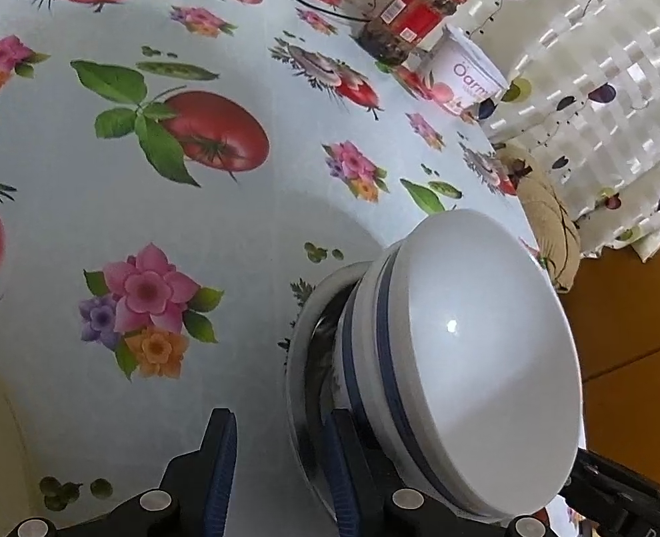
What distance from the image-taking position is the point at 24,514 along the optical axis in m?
0.068

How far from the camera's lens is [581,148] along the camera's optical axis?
0.786m

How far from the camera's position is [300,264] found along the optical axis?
0.207 metres

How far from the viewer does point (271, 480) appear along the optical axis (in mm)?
145

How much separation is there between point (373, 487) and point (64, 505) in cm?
10.1

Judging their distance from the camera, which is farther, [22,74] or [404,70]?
[404,70]

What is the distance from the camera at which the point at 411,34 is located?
0.412 metres

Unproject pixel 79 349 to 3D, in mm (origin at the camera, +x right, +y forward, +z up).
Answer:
(-89, 124, -27)

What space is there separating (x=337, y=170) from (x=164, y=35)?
0.515 feet

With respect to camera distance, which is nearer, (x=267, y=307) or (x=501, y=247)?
(x=501, y=247)

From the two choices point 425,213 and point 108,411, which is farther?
point 425,213

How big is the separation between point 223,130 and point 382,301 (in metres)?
0.161

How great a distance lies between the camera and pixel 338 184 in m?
0.260

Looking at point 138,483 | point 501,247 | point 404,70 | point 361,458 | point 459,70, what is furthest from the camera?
point 404,70

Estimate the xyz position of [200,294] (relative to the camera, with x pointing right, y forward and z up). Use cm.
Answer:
(-5.4, 16.5, -1.0)

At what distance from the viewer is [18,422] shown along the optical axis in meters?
0.099

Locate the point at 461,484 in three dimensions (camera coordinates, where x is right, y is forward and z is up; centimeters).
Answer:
(3.7, 9.4, -5.5)

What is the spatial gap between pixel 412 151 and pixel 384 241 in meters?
0.137

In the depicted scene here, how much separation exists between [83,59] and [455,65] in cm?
41.1

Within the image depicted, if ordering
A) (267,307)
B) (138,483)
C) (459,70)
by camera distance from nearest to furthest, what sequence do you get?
(138,483)
(267,307)
(459,70)

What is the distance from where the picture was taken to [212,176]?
7.90 inches

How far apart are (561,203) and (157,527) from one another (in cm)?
87.4

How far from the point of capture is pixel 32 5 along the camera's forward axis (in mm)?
183
